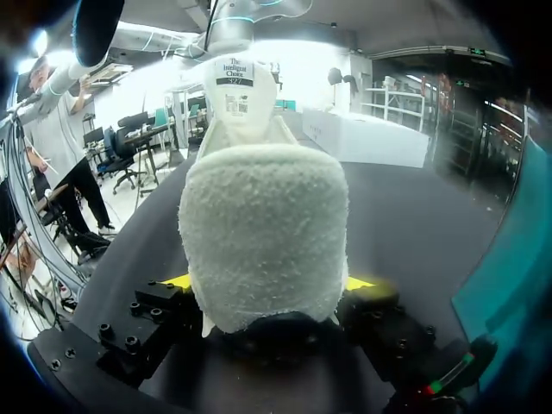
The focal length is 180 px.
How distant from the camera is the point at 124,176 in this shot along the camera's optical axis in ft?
7.342

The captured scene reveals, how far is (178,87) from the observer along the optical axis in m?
1.340

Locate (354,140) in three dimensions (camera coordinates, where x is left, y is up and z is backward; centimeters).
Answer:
(-18.1, 15.0, -34.4)

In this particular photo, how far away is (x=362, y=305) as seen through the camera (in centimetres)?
6.1

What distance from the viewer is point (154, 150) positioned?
13.040 feet

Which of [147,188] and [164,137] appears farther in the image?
[164,137]

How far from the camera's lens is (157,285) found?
7.0 cm

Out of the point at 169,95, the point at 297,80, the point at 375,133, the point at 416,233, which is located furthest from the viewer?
the point at 297,80

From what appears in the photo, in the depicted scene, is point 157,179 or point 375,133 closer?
point 375,133

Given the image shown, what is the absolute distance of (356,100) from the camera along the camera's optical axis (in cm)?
382.0

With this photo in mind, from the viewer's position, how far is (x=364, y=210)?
0.705 ft

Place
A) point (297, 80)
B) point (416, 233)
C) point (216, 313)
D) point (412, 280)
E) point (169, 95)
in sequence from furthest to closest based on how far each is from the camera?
point (297, 80)
point (169, 95)
point (416, 233)
point (412, 280)
point (216, 313)

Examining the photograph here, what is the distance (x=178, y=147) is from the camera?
187.6 cm

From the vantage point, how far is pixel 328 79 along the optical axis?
137.61 inches

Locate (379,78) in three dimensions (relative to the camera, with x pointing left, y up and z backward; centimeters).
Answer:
(-279.5, 334.6, -308.2)

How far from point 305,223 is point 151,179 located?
9.616ft

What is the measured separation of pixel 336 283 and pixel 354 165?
0.353m

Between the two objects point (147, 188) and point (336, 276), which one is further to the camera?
point (147, 188)

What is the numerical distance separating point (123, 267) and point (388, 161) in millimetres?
535

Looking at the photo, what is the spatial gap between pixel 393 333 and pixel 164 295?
9.3 cm

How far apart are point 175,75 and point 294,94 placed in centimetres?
326.8

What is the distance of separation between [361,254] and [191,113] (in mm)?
3460

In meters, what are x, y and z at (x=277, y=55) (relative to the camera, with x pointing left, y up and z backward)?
(-0.065, 1.391, -1.210)
